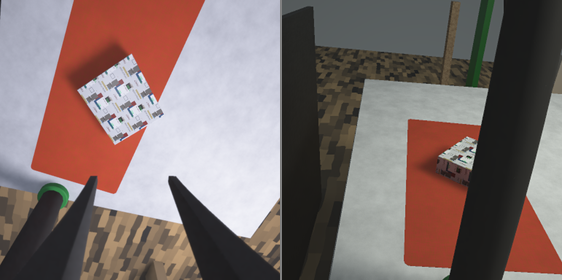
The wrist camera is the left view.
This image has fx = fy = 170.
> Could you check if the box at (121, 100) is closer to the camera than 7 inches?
no
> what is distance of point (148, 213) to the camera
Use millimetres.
Estimated at 585 millimetres.
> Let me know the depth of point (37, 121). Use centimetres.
About 43 centimetres from the camera.
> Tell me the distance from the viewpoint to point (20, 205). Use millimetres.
Maybe 1232 millimetres.
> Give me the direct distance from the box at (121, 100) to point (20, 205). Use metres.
Around 1.35 metres.
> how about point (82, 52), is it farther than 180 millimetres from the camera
yes
